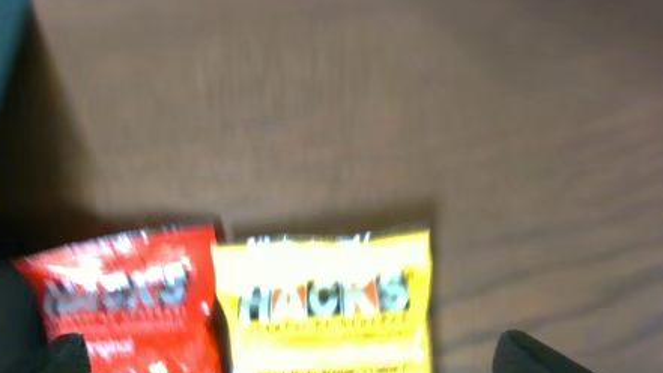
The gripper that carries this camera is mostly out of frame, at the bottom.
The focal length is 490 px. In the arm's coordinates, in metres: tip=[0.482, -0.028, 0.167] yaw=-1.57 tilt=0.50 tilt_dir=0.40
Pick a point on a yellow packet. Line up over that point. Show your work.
Yellow packet: at (323, 300)
Spot straight below the gripper: (352, 269)
Gap right in the picture ≈ -0.014 m
Gap up in the picture ≈ -0.015 m
Picture right, in the arm's axes = (cos(yaw), sin(yaw)) = (cos(-1.57), sin(-1.57)) = (0.001, -1.000)
Picture up, in the arm's axes = (-sin(yaw), cos(yaw)) = (1.000, 0.001)
Move = gap right × picture right + gap up × picture up = -0.014 × (0.001, -1.000) + (-0.015) × (1.000, 0.001) = (-0.015, 0.014) m
Target = tip + move = (0.482, -0.028) + (-0.015, 0.014) = (0.467, -0.014) m
Length of the move = √((-0.015)² + 0.014²) = 0.021 m
Already lined up (within 0.02 m)? 0.021 ≥ 0.02, so no
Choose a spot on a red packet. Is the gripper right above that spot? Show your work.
Red packet: at (124, 285)
Spot straight below the gripper: (352, 269)
Gap right in the picture ≈ -0.129 m
Gap up in the picture ≈ -0.012 m
Picture right, in the arm's axes = (cos(yaw), sin(yaw)) = (cos(-1.57), sin(-1.57)) = (0.001, -1.000)
Picture up, in the arm's axes = (-sin(yaw), cos(yaw)) = (1.000, 0.001)
Move = gap right × picture right + gap up × picture up = -0.129 × (0.001, -1.000) + (-0.012) × (1.000, 0.001) = (-0.012, 0.129) m
Target = tip + move = (0.482, -0.028) + (-0.012, 0.129) = (0.470, 0.101) m
Length of the move = √((-0.012)² + 0.129²) = 0.130 m
Lined up (within 0.02 m)? 0.130 ≥ 0.02, so no
